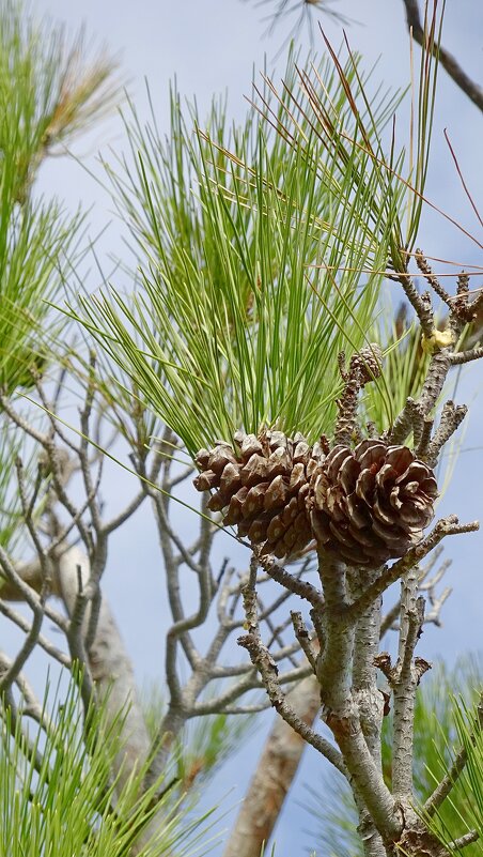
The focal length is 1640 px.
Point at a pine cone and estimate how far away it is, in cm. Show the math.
Pixel: (262, 488)
Edges: (222, 441), (305, 547)
Apparent size = sqrt((305 - 222)^2 + (547 - 441)^2) = 135 px
Real size: about 6.4 cm
Depth = focal length * real size / apparent size = 1640 * 6.4 / 135 = 77.7 cm
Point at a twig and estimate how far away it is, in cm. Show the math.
Pixel: (405, 686)
Edges: (401, 797), (414, 568)
Apparent size = sqrt((414 - 401)^2 + (797 - 568)^2) = 229 px
Real size: about 11.7 cm
Depth = focal length * real size / apparent size = 1640 * 11.7 / 229 = 83.8 cm
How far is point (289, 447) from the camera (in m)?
0.791
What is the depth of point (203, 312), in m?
0.877
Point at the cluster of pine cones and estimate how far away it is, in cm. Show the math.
Pixel: (318, 494)
Edges: (195, 479), (432, 511)
Apparent size = sqrt((432 - 195)^2 + (511 - 479)^2) = 239 px
Real size: about 11.1 cm
Depth = focal length * real size / apparent size = 1640 * 11.1 / 239 = 76.2 cm
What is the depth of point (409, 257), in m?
0.885
